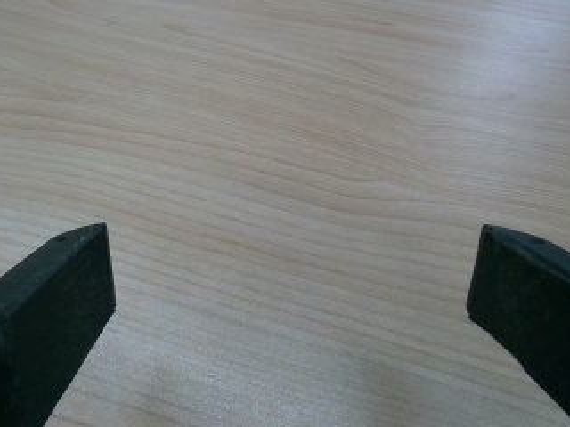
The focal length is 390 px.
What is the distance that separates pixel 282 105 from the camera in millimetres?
203

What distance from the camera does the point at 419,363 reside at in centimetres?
12.6

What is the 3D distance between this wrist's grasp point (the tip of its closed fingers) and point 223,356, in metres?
0.044

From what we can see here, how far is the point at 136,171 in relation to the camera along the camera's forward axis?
0.544ft

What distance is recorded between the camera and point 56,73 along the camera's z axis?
0.206 m

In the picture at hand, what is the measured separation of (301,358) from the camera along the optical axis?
4.86 inches

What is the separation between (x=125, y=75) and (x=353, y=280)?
166mm

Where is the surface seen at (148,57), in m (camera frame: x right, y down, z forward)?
(-0.081, -0.092, 0.223)

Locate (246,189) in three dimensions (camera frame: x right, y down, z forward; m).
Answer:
(-0.017, -0.010, 0.165)

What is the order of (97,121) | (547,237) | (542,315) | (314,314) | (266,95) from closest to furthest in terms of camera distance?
(542,315) < (314,314) < (547,237) < (97,121) < (266,95)

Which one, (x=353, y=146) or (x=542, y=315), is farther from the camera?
(x=353, y=146)

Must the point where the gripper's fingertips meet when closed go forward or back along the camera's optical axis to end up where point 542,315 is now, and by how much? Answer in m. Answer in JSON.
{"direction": "back", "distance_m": 0.036}

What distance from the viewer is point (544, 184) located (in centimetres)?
18.3

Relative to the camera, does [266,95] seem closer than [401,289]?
No

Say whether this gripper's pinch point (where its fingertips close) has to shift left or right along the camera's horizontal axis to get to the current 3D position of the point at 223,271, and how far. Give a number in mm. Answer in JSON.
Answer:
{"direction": "left", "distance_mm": 23}

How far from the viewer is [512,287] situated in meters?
0.083

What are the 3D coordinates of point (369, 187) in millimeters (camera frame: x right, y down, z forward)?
(36, -11, 172)

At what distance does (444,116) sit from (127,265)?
6.77 inches

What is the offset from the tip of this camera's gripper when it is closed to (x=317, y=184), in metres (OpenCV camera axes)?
(0.014, -0.019, 0.058)

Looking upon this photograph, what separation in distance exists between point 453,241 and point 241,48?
6.50 inches

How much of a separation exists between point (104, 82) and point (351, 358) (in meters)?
0.186

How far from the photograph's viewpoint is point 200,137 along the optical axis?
18.3 cm

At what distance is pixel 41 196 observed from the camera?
0.153 m

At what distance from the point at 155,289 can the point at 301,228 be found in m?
0.060

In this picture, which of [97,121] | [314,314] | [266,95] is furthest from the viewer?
[266,95]

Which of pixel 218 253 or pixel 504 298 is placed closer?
pixel 504 298

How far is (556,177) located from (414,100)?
7.6 cm
